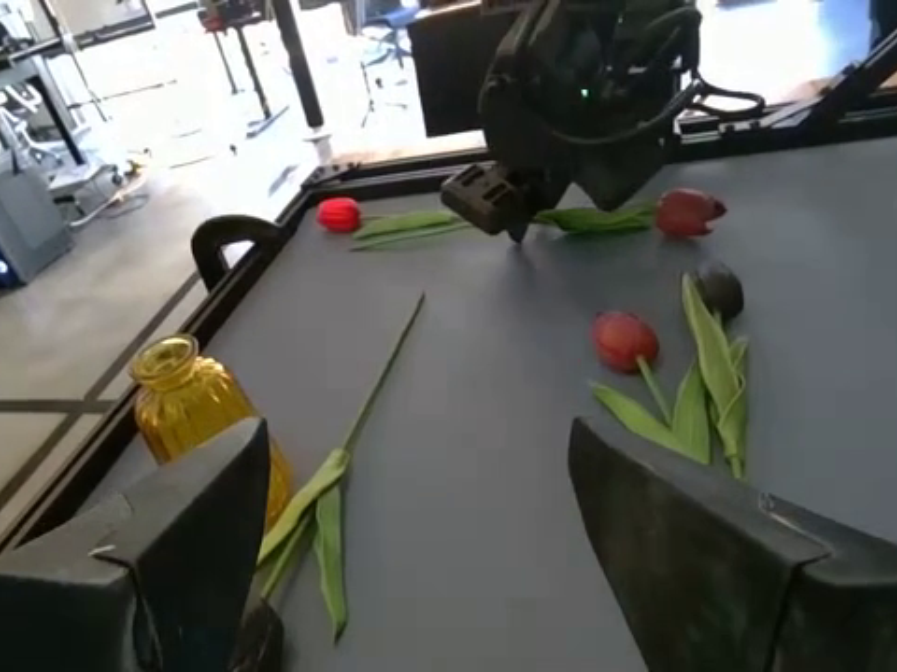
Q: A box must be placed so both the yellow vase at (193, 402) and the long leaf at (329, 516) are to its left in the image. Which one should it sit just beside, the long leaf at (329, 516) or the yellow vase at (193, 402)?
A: the long leaf
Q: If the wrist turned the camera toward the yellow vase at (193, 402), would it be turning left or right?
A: left
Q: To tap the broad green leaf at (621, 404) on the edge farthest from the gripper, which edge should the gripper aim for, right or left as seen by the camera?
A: right
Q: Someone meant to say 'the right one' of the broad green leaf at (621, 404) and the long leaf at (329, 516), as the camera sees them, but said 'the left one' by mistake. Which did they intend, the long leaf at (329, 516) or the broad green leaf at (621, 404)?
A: the broad green leaf
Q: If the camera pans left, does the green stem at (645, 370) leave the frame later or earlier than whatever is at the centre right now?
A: earlier
